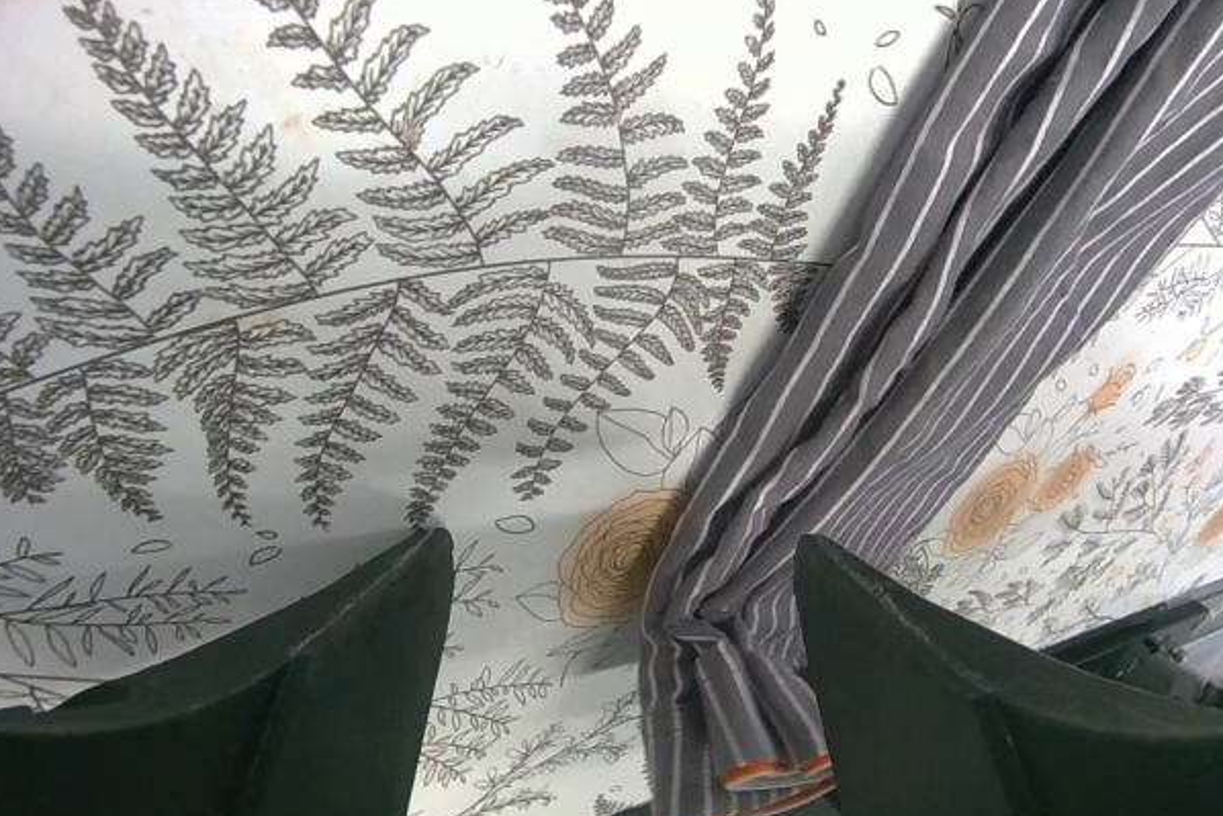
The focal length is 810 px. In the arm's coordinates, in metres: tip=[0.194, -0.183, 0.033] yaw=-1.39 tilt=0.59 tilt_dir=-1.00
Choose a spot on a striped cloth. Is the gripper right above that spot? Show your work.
Striped cloth: at (1119, 88)
Going straight down, the gripper lands at: (572, 495)
Gap right in the image: about 0.114 m
Gap up in the image: about 0.067 m
Image right, in the arm's axes = (cos(yaw), sin(yaw)) = (cos(-1.39), sin(-1.39)) = (0.180, -0.984)
Image up, in the arm's axes = (-sin(yaw), cos(yaw)) = (0.984, 0.180)
Move = gap right * image right + gap up * image up = 0.114 * (0.180, -0.984) + 0.067 * (0.984, 0.180) = (0.086, -0.100) m
Goal = tip + move = (0.194, -0.183) + (0.086, -0.100) = (0.280, -0.283) m
Distance to move = sqrt(0.086^2 + (-0.100)^2) = 0.132 m
Lined up (within 0.02 m)? 0.132 >= 0.02, so no
